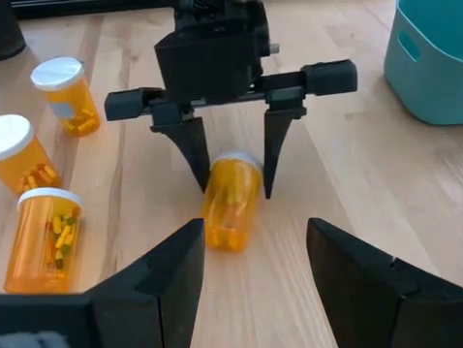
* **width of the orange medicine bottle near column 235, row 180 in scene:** 4 centimetres
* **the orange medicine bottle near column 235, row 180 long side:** 7 centimetres
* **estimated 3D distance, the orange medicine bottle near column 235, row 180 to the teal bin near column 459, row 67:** 21 centimetres
